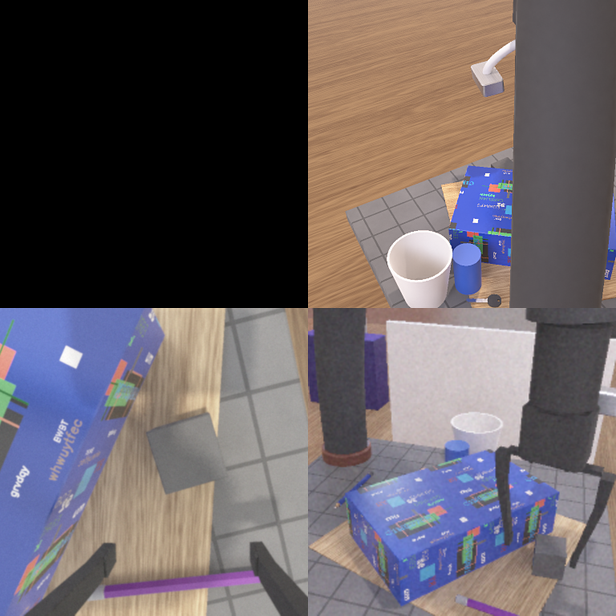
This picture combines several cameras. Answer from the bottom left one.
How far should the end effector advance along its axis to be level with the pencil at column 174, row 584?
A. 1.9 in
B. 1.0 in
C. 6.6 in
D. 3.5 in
A
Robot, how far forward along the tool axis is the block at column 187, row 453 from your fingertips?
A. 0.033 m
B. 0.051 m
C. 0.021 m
C
